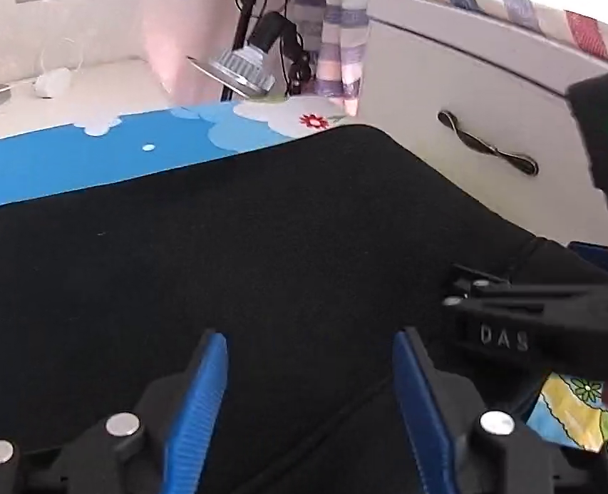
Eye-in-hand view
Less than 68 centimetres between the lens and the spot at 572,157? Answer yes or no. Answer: Yes
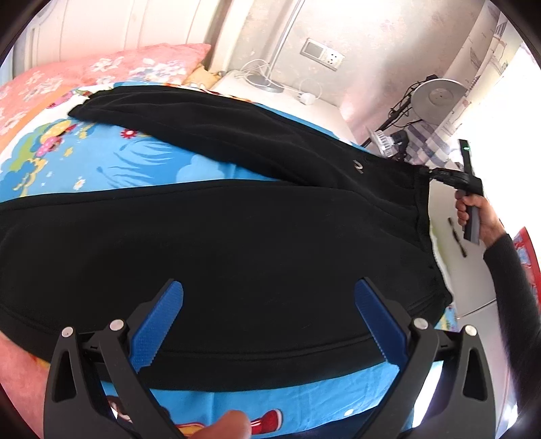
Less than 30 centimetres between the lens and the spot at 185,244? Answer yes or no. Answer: Yes
